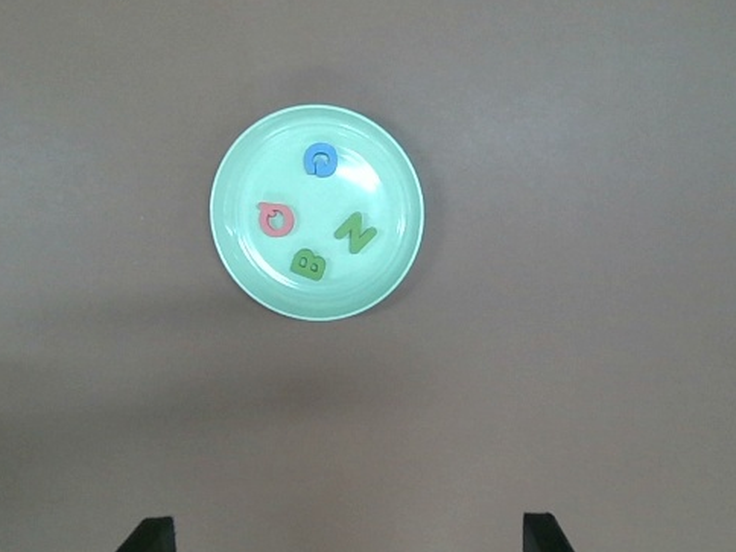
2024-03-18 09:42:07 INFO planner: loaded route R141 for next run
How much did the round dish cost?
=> The photo can't tell me that.
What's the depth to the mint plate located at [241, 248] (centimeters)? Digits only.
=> 57.0
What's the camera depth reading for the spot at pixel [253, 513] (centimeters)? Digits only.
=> 61.5
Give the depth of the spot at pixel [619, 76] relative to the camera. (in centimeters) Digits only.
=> 54.9
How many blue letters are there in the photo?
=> Just one.
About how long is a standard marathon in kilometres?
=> About 42 kilometres.
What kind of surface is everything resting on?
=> Everything rests on a plain, smooth, grey-brown surface.
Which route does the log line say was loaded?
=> R141
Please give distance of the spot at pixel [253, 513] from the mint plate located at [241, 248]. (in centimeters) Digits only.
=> 28.2
